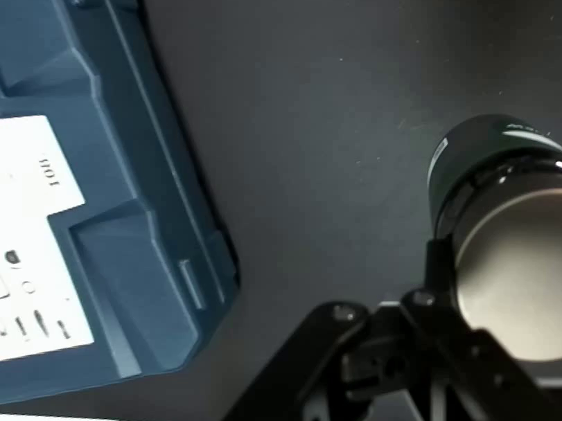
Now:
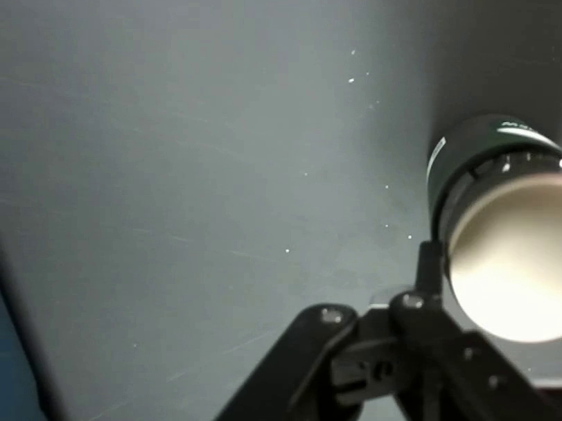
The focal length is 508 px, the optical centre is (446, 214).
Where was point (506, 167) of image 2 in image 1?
moved
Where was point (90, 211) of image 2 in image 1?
[218, 43]
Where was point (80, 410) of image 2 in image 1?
[221, 187]
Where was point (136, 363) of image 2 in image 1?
[252, 150]
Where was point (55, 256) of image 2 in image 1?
[200, 77]
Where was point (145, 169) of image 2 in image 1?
[249, 11]
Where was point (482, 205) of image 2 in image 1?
moved
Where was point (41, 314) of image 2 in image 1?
[193, 119]
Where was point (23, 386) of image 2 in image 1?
[188, 163]
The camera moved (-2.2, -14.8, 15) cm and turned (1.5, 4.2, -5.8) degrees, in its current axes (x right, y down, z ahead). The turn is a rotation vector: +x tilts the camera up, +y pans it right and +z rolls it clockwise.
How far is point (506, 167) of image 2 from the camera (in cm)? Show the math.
Match in image 1: it moved, so can't triangulate
Depth by eye ≈ 16.1 cm
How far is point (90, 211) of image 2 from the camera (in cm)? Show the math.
Match in image 1: (218, 43)
Lens distortion: small
Corrected for the turn = (218, 43) rotated by (-1.5, -4.2, 5.8) degrees = (193, 27)
Shift in y = 27 − 211 = -184 px
Pixels from centre = 27 − 214 = -187 px
Depth = (focal length × move down − pixels from centre × move ahead) / shift = (508 × (-14.8) − (-187) × 15) / (-184) = (-7518.4 − (-2805)) / (-184) = -4713.4 / (-184) = 25.6 cm
